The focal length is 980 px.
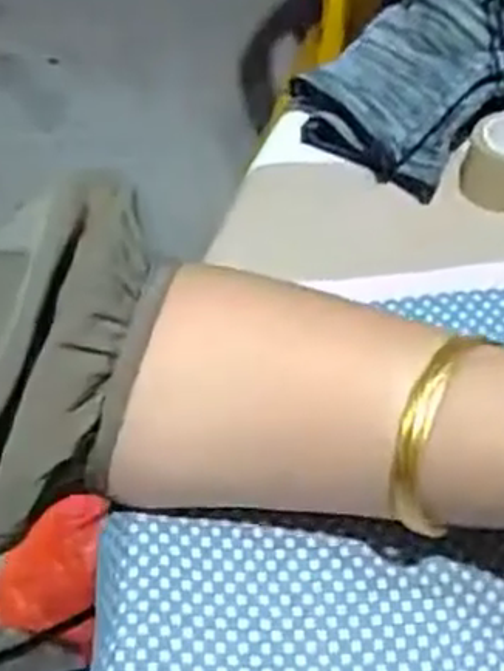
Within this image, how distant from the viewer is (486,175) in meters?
0.426

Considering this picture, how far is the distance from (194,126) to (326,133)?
5.005 ft

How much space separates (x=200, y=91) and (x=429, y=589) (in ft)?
5.471

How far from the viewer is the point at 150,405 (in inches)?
11.30

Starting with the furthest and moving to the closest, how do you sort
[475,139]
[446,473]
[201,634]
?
[475,139]
[201,634]
[446,473]

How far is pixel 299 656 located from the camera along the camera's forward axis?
294 millimetres

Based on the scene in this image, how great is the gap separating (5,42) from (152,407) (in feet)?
5.860

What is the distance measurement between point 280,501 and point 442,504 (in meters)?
0.052

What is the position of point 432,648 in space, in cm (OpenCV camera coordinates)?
(5.4, 9.4, 29.9)

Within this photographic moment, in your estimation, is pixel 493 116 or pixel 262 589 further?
pixel 493 116

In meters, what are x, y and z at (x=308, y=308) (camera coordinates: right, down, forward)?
(0.016, -0.008, 0.295)

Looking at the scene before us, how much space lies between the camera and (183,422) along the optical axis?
28.5 cm

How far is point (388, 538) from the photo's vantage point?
32.2 centimetres

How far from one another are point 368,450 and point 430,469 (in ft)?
0.057

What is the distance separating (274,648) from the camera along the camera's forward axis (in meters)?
0.295

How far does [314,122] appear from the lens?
44.8 cm

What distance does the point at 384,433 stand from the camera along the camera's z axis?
27.1cm

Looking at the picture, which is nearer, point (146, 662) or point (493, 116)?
point (146, 662)

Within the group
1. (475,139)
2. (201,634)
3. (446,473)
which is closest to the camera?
(446,473)

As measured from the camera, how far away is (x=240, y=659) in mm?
292

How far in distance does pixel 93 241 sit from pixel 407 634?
0.499 feet

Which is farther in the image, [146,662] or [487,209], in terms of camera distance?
[487,209]

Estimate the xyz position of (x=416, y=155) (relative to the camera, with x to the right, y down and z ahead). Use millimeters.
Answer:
(69, -76, 433)
